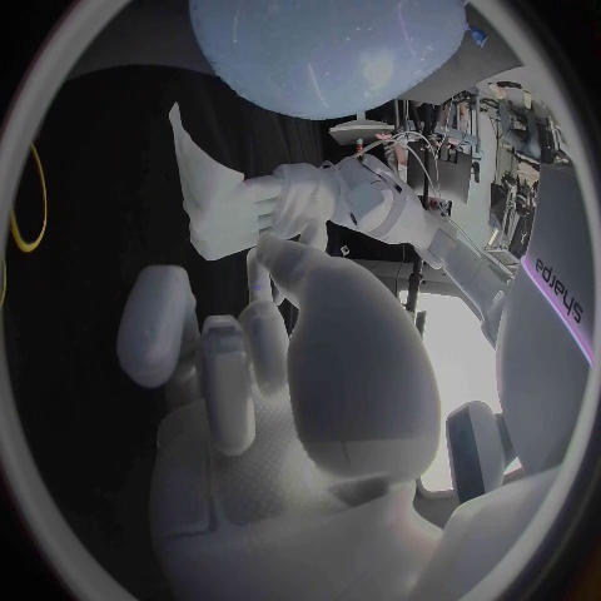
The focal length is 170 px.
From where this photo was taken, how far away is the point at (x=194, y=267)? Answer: 0.569m
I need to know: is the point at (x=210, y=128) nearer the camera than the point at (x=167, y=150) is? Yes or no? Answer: no
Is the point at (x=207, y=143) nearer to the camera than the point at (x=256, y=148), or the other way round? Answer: the point at (x=207, y=143)
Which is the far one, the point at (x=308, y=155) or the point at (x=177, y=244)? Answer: the point at (x=308, y=155)
